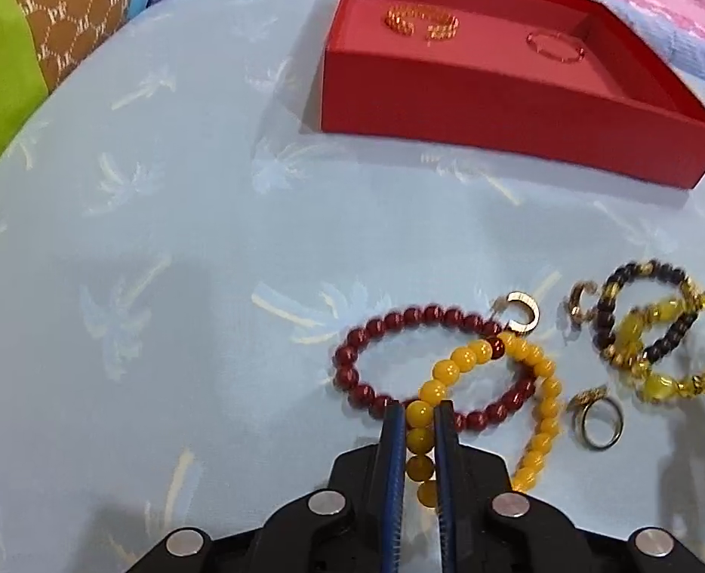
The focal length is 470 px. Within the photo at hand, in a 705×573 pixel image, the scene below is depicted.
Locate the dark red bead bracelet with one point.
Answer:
[410,322]

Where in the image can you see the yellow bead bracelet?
(538, 398)

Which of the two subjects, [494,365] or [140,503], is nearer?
[140,503]

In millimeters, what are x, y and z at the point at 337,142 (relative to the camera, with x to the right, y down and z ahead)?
(-9, -74, 232)

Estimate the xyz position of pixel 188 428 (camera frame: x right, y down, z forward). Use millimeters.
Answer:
(-55, 46, 142)

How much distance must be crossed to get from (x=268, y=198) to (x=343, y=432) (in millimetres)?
110

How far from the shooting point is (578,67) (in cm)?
33.1

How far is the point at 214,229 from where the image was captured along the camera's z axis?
0.192 meters

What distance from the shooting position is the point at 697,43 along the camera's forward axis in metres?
0.408

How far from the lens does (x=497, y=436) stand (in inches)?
5.78

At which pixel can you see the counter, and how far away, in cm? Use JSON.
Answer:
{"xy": [154, 294], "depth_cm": 17.1}

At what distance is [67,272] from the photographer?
0.568 feet

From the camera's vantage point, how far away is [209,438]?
14.1cm

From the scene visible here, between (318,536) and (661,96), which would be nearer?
(318,536)

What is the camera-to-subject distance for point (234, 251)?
0.186 metres

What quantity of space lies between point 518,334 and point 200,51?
0.283m

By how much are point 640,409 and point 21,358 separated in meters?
0.246

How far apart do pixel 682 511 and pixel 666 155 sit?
0.201m

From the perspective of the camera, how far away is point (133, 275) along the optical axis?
0.175 m

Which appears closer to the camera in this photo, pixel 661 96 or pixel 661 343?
pixel 661 343
